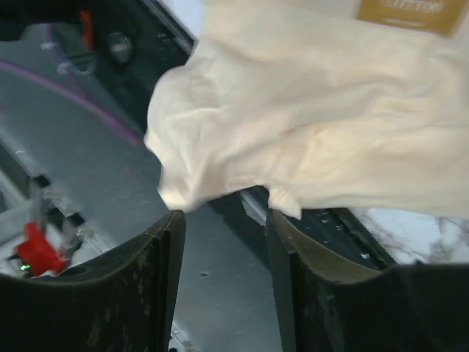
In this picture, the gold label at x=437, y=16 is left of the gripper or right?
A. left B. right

B

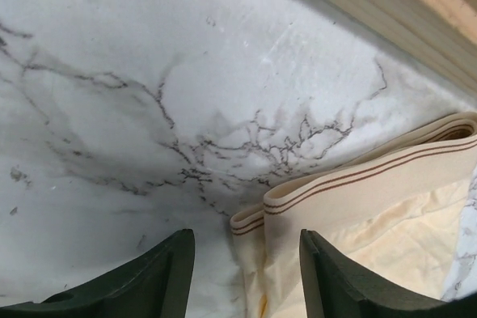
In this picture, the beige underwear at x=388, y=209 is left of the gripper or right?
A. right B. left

A

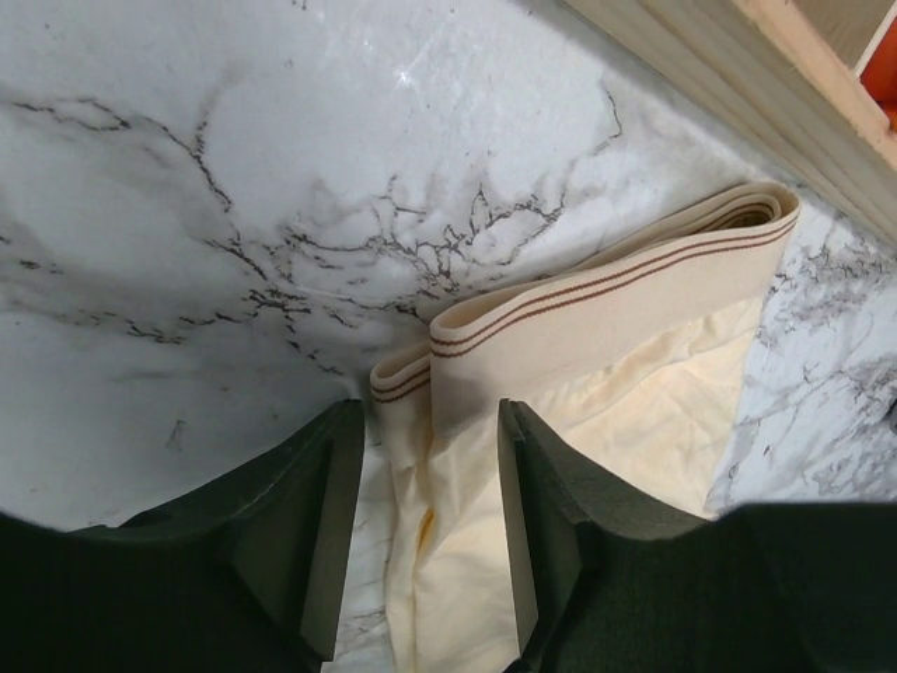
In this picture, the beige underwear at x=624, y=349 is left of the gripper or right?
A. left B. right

B

